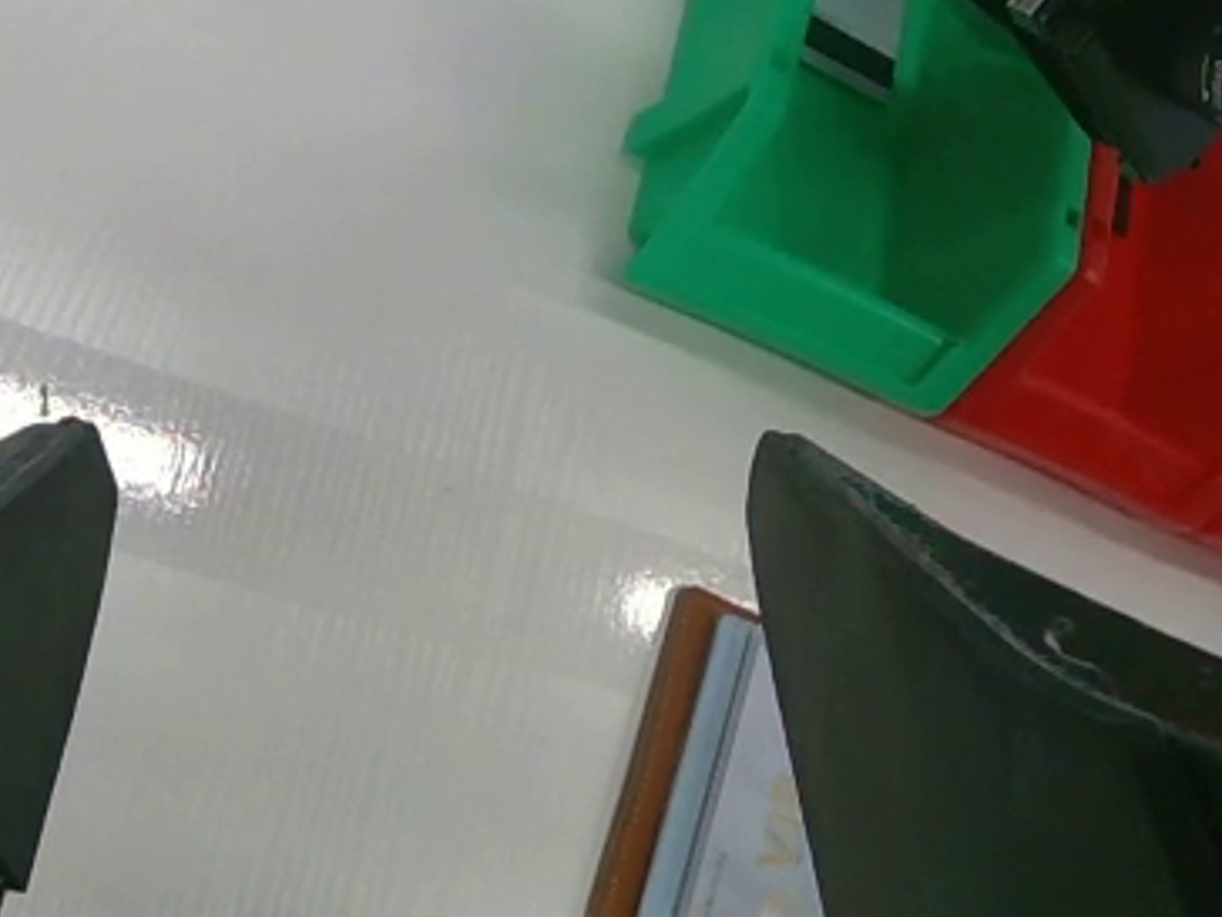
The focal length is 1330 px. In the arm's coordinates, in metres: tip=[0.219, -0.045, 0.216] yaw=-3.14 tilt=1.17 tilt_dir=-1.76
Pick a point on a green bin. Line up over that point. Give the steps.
Green bin: at (854, 156)
Where the gripper would land: (98, 529)
Gap right in the picture ≈ 0.251 m
Gap up in the picture ≈ 0.139 m
Picture right, in the arm's axes = (cos(yaw), sin(yaw)) = (cos(-3.14), sin(-3.14)) = (-1.000, -0.002)
Picture up, in the arm's axes = (-sin(yaw), cos(yaw)) = (0.002, -1.000)
Move = gap right × picture right + gap up × picture up = 0.251 × (-1.000, -0.002) + 0.139 × (0.002, -1.000) = (-0.251, -0.140) m
Goal = tip + move = (0.219, -0.045) + (-0.251, -0.140) = (-0.032, -0.185) m
Length of the move = √((-0.251)² + (-0.140)²) = 0.287 m
Already lined up (within 0.02 m)? 0.287 ≥ 0.02, so no
